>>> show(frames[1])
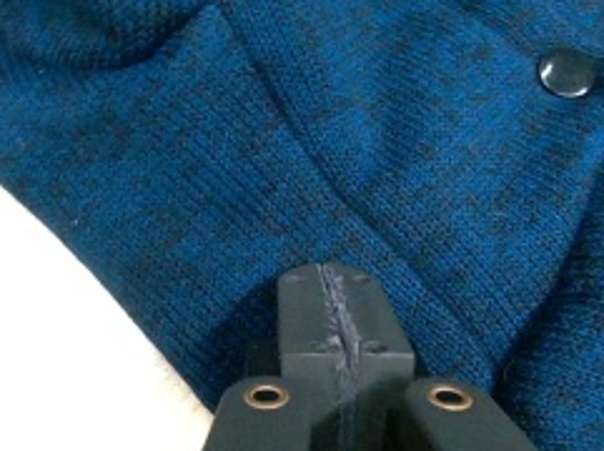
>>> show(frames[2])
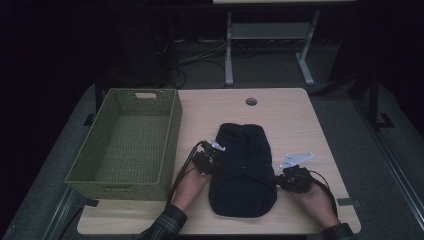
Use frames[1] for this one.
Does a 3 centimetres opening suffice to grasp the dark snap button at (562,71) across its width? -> yep
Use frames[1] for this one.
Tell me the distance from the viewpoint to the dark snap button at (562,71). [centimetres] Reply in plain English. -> 13.6 centimetres or so.
